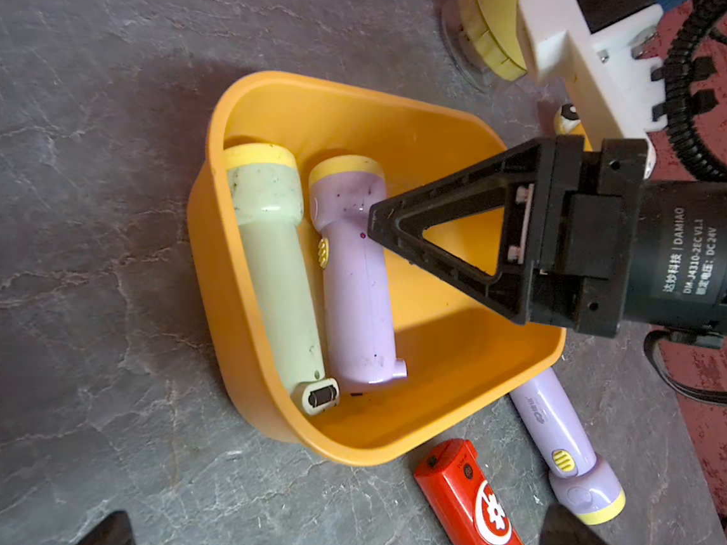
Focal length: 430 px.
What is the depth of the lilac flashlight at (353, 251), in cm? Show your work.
Physical size ≈ 11.7 cm
Edge pixels: (343, 155), (369, 388)
Size in pixels = √((369 - 343)² + (388 - 155)²) = 234 px
Distance from the camera = focal length × physical size / size in pixels = 430 × 11.7 / 234 = 21.5 cm
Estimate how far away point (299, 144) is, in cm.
23.6
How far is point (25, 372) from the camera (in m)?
0.161
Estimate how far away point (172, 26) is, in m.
0.245
